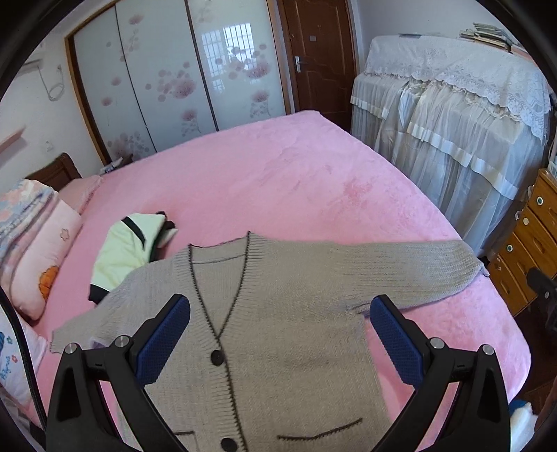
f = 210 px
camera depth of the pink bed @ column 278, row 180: 69.9 cm
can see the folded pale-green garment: yep
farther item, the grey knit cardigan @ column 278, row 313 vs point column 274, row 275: point column 274, row 275
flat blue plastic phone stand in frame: nope
